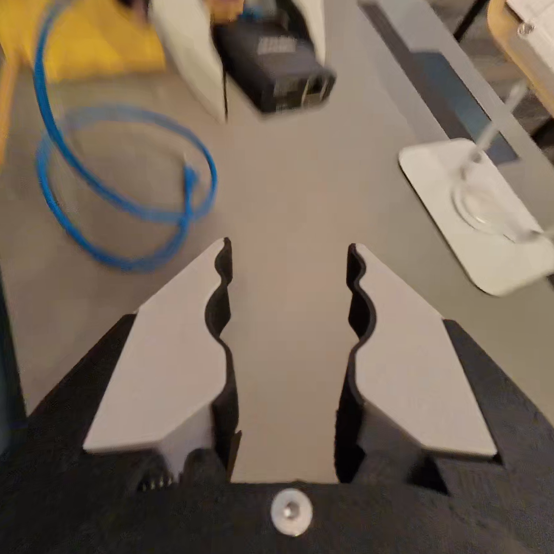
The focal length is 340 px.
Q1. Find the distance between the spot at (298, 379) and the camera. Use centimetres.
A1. 30.8cm.

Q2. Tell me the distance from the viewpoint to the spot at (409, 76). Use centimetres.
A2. 55.4cm.

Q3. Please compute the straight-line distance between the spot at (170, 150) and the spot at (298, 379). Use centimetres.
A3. 27.7cm.

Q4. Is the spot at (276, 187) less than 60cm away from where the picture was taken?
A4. Yep.

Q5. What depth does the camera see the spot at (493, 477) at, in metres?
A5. 0.057m.

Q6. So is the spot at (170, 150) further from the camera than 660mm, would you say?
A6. Nope.

